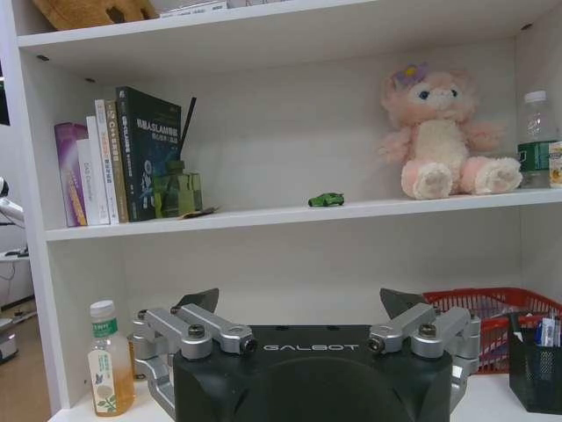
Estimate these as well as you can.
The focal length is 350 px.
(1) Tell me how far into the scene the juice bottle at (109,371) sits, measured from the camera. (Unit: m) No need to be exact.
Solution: approx. 0.62m
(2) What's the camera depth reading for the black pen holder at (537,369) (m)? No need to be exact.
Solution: approx. 0.54m
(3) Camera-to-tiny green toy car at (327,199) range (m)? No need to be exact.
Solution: approx. 0.63m
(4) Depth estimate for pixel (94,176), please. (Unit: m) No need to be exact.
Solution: approx. 0.67m
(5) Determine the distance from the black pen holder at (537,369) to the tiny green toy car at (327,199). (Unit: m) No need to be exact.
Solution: approx. 0.43m
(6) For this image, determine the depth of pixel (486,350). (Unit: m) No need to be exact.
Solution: approx. 0.64m
